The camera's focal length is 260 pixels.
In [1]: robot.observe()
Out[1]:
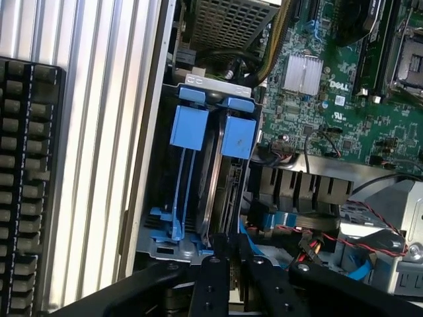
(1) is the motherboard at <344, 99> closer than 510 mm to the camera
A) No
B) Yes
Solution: B)
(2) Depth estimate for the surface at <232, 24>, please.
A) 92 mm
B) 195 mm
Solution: B)
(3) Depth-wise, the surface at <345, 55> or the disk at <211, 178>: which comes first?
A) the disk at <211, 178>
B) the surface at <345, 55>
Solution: A)
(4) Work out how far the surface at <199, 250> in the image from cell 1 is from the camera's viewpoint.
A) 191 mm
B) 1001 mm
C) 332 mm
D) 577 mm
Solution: A)
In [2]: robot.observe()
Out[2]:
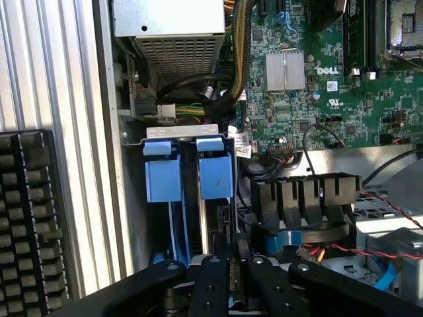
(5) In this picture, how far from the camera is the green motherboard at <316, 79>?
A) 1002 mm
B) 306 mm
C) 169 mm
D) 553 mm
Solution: B)
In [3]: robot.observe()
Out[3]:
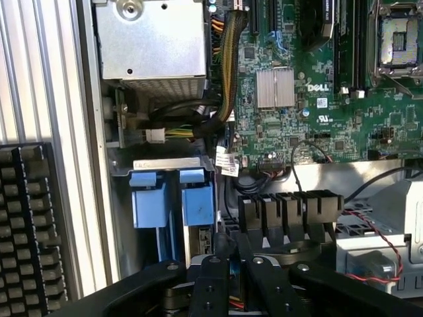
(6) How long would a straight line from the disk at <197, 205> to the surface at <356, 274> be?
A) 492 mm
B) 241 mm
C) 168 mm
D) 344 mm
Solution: C)
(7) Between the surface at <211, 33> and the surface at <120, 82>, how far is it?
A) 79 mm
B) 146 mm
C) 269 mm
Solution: B)
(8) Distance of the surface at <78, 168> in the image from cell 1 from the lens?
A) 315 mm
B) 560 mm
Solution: A)
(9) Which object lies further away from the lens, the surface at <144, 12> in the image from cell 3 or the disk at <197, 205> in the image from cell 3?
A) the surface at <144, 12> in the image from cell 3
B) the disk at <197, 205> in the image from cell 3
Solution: B)
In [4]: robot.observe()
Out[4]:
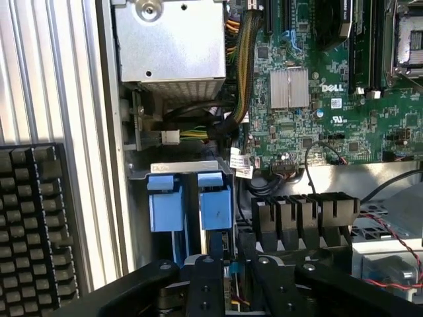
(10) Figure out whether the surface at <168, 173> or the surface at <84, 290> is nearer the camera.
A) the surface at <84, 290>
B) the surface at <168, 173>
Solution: B)
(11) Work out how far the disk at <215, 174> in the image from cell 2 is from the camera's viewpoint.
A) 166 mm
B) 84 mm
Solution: A)
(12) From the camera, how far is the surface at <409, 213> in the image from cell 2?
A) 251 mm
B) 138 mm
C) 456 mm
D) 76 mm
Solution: A)
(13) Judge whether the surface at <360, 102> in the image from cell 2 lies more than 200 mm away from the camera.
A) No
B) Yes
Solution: B)
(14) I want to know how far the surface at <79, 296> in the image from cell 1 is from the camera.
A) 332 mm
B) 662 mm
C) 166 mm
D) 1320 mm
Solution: A)
